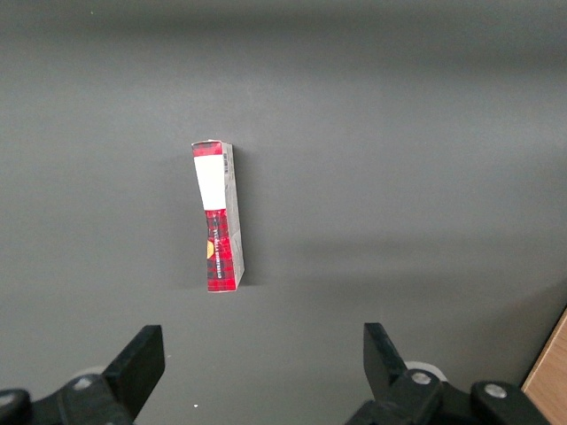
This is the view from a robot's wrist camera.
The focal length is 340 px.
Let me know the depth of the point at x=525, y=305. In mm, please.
567 millimetres
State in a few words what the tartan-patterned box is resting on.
A plain grey surface
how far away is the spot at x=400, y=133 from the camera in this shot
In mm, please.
508 millimetres
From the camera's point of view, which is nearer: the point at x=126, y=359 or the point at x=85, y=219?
The point at x=126, y=359
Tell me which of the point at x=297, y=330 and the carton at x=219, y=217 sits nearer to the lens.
The carton at x=219, y=217
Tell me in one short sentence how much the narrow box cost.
The photo doesn't show what the box cost, so I can't tell.
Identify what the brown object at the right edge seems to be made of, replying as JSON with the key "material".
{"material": "wood or a wood-look material"}
